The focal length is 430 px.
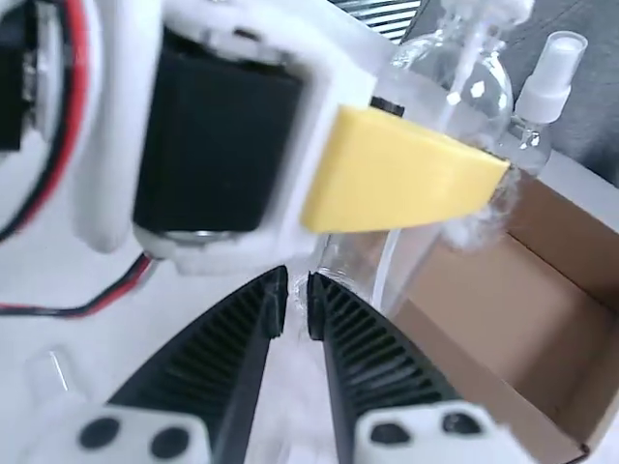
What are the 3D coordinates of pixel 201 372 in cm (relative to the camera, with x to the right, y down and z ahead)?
(-2.5, 3.0, 9.3)

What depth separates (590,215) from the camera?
0.294m

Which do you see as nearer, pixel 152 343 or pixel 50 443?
pixel 50 443

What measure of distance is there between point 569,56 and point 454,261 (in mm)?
165

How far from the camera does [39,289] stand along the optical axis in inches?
9.59

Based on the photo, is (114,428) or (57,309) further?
(57,309)

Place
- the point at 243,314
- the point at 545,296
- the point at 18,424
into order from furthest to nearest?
1. the point at 545,296
2. the point at 18,424
3. the point at 243,314

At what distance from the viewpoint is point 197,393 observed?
0.088m

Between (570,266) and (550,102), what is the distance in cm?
14.1

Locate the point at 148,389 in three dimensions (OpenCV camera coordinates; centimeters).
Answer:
(-3.4, 3.1, 8.7)

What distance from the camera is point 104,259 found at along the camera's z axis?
268 millimetres

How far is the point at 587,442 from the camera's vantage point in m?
0.201

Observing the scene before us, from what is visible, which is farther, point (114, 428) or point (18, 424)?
point (18, 424)

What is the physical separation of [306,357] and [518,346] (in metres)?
0.155

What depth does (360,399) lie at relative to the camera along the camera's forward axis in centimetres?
8.6

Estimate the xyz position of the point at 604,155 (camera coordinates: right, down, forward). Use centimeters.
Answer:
(28.1, -7.6, 43.0)

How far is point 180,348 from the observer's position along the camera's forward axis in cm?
10.0

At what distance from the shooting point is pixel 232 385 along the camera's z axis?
91 mm

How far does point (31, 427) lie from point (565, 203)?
1.106 feet

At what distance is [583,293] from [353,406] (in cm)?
31.3

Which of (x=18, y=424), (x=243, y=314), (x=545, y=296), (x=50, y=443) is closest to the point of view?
(x=50, y=443)

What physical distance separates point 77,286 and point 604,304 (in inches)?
13.96

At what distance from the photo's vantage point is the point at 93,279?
256 mm
